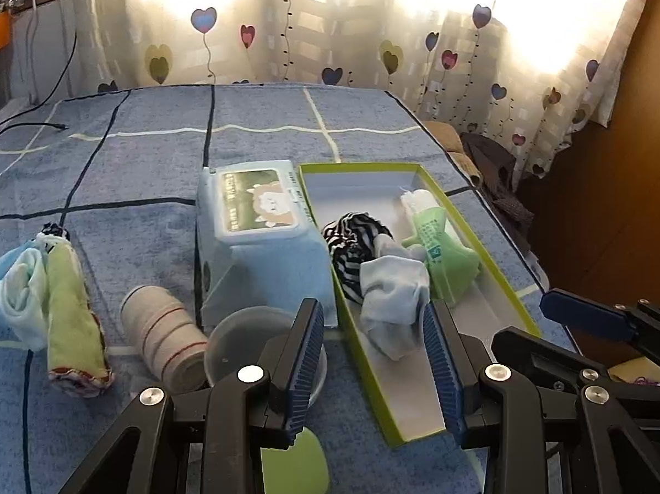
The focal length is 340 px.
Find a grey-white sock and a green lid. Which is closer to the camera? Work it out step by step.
Grey-white sock: at (395, 294), depth ≈ 24.1 cm
Green lid: at (296, 470), depth ≈ 13.1 cm
Depths: 13.1 < 24.1
Answer: green lid
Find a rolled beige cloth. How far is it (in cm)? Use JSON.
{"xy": [163, 338], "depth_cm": 17.1}
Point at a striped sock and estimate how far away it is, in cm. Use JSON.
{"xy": [353, 244], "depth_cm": 28.4}
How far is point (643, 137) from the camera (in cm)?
69.6
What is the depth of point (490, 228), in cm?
39.0
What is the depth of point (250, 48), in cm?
57.4
